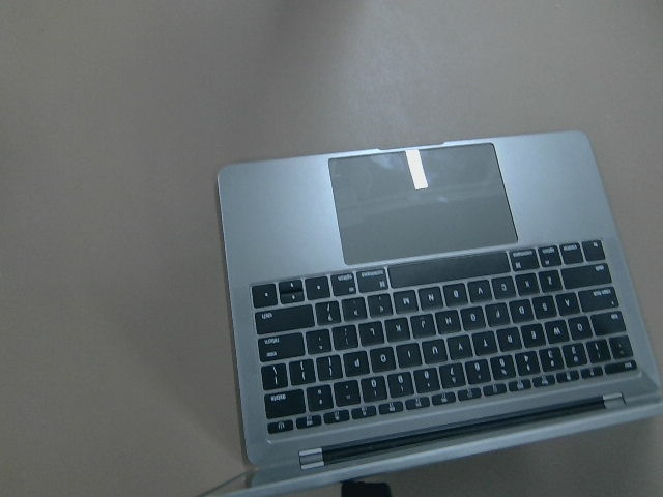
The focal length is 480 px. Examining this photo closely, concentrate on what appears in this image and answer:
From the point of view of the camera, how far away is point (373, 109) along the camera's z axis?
1.304ft

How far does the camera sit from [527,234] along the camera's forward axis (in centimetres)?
37.4

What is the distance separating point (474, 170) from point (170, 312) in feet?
0.84

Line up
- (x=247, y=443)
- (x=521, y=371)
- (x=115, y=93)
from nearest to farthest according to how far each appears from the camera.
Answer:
(x=247, y=443), (x=521, y=371), (x=115, y=93)

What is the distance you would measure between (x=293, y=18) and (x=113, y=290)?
267 millimetres

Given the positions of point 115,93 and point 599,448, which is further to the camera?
point 115,93

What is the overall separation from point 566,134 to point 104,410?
0.41m

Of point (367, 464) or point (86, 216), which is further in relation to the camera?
point (86, 216)

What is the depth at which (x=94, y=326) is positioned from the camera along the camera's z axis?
13.12 inches

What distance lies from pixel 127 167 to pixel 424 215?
22.8cm

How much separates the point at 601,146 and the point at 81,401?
45.0 cm

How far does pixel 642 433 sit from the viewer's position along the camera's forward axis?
1.161ft

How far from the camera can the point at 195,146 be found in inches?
14.71

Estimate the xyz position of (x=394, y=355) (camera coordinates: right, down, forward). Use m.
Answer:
(0.044, 0.074, 0.342)

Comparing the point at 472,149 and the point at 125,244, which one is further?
the point at 472,149

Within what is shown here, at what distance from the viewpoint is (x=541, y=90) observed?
0.42 meters

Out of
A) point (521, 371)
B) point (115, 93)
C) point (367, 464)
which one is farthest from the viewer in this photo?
point (115, 93)

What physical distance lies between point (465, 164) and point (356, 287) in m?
0.14

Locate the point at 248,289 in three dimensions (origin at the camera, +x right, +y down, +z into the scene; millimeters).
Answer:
(-60, 27, 344)

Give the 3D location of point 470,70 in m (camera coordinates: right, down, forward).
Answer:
(0.120, -0.156, 0.417)

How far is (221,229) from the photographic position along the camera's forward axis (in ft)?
1.18

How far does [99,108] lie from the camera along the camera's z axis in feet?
1.23

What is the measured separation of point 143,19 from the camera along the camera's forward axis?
397 millimetres
